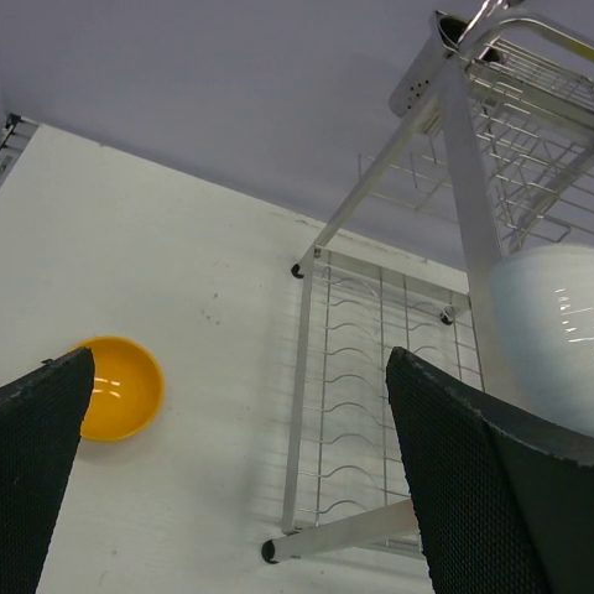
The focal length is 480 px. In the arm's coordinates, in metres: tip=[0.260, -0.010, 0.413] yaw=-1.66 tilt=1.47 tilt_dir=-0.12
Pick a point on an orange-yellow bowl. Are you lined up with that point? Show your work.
Orange-yellow bowl: at (125, 402)
Spot straight below the gripper: (113, 557)
Error right in the picture ≈ -0.014 m, ignoring height (the point only appears right of the landing spot because of the viewpoint)
Error up in the picture ≈ 0.143 m
Picture right, in the arm's axes = (cos(yaw), sin(yaw)) = (cos(-1.66), sin(-1.66)) = (-0.089, -0.996)
Picture up, in the arm's axes = (-sin(yaw), cos(yaw)) = (0.996, -0.089)
Move = error right · picture right + error up · picture up = -0.014 · (-0.089, -0.996) + 0.143 · (0.996, -0.089) = (0.144, 0.001) m
New position = tip + move = (0.260, -0.010) + (0.144, 0.001) = (0.404, -0.009) m
Distance to move = √(0.144² + 0.001²) = 0.144 m
Lined up (within 0.02 m)? 0.144 ≥ 0.02, so no
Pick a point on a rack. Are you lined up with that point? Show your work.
Rack: at (485, 176)
Spot straight below the gripper: (113, 557)
Error right in the picture ≈ 0.185 m
Error up in the picture ≈ 0.198 m
Picture right, in the arm's axes = (cos(yaw), sin(yaw)) = (cos(-1.66), sin(-1.66)) = (-0.089, -0.996)
Picture up, in the arm's axes = (-sin(yaw), cos(yaw)) = (0.996, -0.089)
Move = error right · picture right + error up · picture up = 0.185 · (-0.089, -0.996) + 0.198 · (0.996, -0.089) = (0.181, -0.202) m
New position = tip + move = (0.260, -0.010) + (0.181, -0.202) = (0.441, -0.212) m
Distance to move = √(0.181² + (-0.202)²) = 0.271 m
Lined up (within 0.02 m)? 0.271 ≥ 0.02, so no
